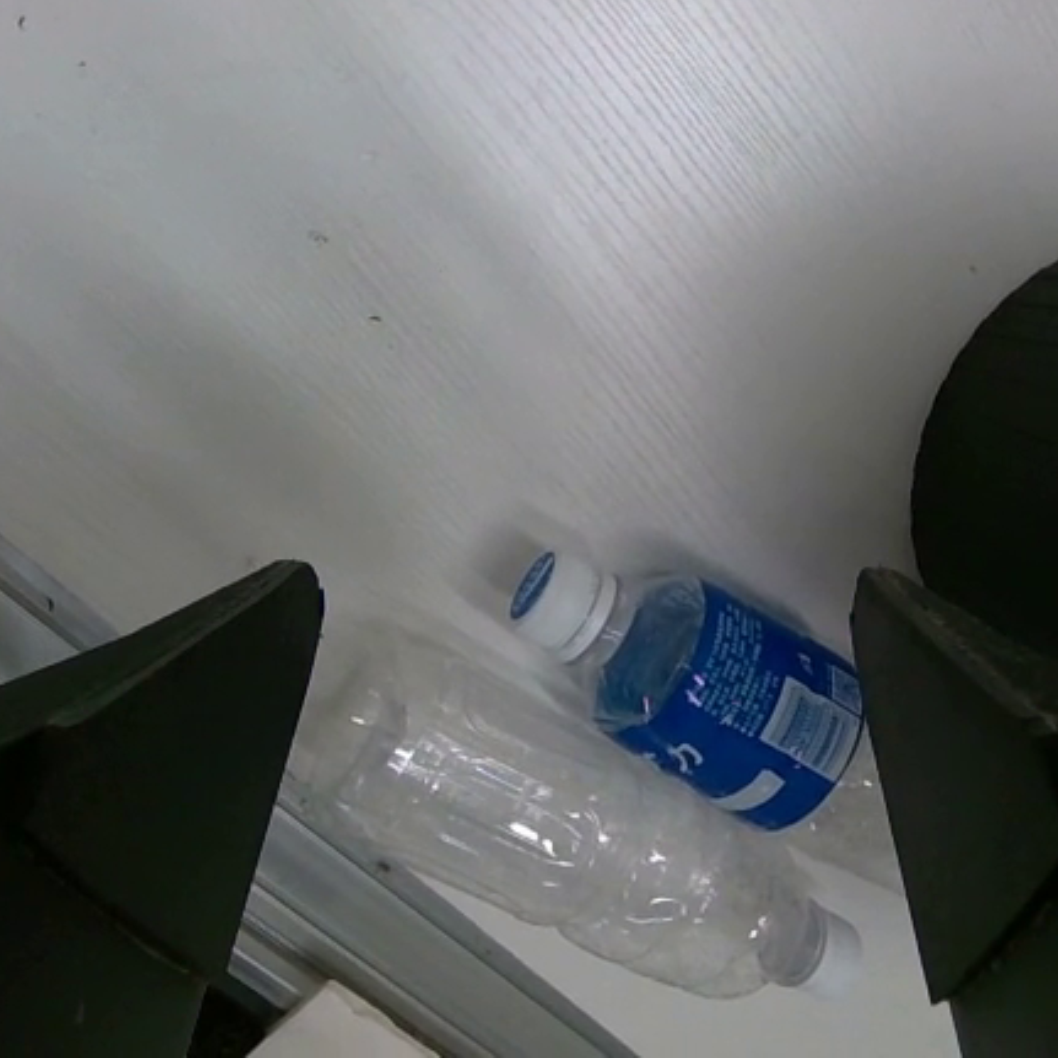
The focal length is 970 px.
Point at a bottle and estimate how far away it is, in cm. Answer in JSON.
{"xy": [433, 769], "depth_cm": 28.9}
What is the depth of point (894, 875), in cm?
39.6
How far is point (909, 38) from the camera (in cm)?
30.6
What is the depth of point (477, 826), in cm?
29.4
